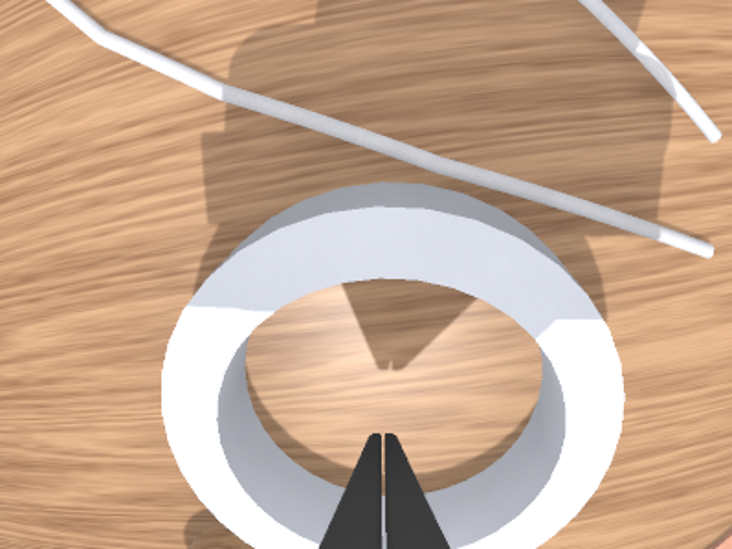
Q: Can you tell how far the surface at 622,546 is from the camera?
A: The camera is 0.150m from the surface at 622,546.
Q: What is the direct line distance between the surface at 166,136 and the surface at 131,190?
A: I'd say 0.016m.
Q: Tell me how far into the scene the surface at 166,136 sits, measured from the camera.
A: Around 0.114m.
Q: Judging from the image, how far is the surface at 332,52 from the surface at 336,74?
A: Straight line: 0.005m.
Q: Straight-line distance, the surface at 54,43 to the surface at 622,546?
A: The distance is about 0.224m.
Q: depth of the surface at 332,52
A: Around 0.106m.
Q: Find the distance between the surface at 54,43 and the camera.
A: About 0.107m from the camera.
